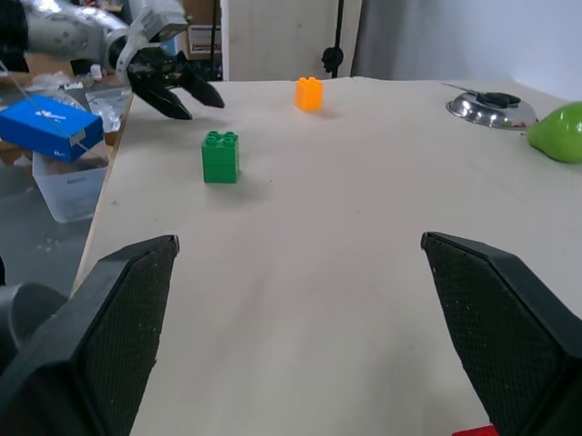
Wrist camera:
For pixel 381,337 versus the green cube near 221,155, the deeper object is the green cube near 221,155.
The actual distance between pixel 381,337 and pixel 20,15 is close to 474 millimeters.
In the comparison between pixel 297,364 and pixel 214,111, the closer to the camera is pixel 297,364.
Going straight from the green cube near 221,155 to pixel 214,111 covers 210 millimeters.
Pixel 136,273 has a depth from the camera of 74 millimeters.
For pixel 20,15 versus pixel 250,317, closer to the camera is pixel 250,317.
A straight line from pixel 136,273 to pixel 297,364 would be 145 millimeters long.
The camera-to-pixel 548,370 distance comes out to 58 millimeters.
